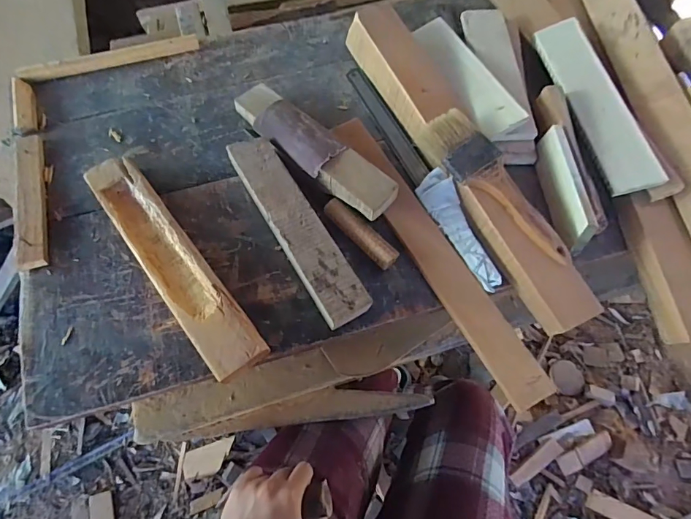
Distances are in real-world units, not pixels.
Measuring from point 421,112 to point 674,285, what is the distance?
293 mm

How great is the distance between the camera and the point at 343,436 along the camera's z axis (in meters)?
0.507

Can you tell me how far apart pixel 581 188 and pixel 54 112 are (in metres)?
0.586

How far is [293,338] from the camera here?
0.400m

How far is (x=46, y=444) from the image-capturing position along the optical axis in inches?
36.78

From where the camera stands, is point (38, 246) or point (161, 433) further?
point (161, 433)

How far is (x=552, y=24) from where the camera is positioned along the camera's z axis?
1.805 ft

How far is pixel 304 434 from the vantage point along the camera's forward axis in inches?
20.00

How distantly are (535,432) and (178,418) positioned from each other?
2.947ft

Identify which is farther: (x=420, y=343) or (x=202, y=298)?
(x=420, y=343)

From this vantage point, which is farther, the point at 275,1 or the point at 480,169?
the point at 275,1

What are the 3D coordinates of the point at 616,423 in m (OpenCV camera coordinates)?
(0.633, 0.387, 1.081)

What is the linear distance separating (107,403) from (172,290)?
11.4 cm

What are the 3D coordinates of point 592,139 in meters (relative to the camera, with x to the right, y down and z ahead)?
(0.257, -0.127, 0.477)

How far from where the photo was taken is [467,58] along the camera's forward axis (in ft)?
1.662

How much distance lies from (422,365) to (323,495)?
0.738 m

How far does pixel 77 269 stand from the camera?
0.404 m

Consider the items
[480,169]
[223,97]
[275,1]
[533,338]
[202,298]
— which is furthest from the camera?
[533,338]

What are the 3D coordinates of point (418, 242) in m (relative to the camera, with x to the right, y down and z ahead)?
(0.072, -0.017, 0.444)

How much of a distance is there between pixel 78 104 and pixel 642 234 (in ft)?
2.082

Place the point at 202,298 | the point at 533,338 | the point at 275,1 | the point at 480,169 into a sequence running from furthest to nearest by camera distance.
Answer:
the point at 533,338 → the point at 275,1 → the point at 480,169 → the point at 202,298

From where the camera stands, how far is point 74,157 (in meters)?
0.453

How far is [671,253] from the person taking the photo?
44.6 cm
